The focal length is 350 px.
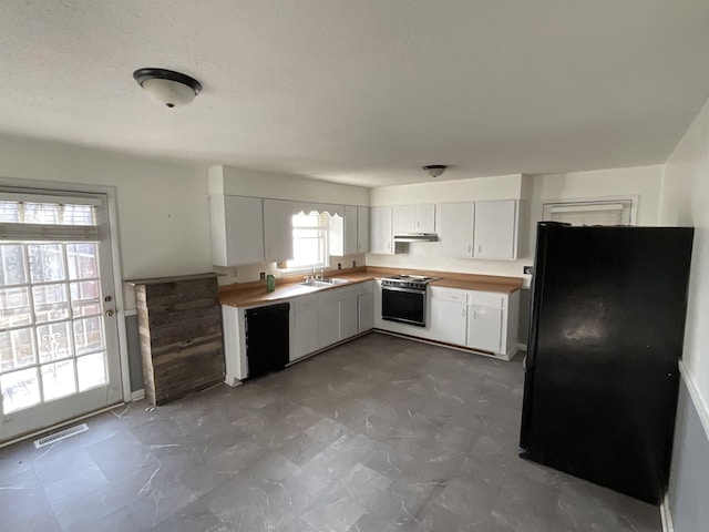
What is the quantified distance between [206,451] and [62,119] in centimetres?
246

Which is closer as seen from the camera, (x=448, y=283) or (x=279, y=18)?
(x=279, y=18)

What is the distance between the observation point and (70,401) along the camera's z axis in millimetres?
3041

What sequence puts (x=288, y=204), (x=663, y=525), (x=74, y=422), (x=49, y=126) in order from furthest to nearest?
(x=288, y=204) → (x=74, y=422) → (x=49, y=126) → (x=663, y=525)

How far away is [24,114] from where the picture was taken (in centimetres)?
207

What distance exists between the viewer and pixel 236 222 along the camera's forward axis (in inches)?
152

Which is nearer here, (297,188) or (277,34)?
(277,34)

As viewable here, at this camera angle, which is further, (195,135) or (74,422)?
(74,422)

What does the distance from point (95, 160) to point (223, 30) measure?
260 cm

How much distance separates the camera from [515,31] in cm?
121

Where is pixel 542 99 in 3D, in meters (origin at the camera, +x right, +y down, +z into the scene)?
(0.99, -0.88, 1.83)

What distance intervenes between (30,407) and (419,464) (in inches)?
124

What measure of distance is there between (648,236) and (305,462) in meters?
2.66

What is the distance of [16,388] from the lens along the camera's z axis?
2.78m

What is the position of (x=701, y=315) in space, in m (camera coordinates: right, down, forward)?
(1.68, 0.24, 1.68)

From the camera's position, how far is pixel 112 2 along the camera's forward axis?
1.04 meters

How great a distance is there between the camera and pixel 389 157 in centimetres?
330

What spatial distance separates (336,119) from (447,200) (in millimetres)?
3113

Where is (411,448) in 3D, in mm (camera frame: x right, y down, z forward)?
(436, 1393, 2646)

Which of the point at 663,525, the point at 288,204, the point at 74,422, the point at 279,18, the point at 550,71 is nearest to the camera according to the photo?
the point at 279,18

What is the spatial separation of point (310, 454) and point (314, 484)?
31 cm

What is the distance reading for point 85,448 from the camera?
266 cm

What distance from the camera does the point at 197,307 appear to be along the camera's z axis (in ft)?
11.6
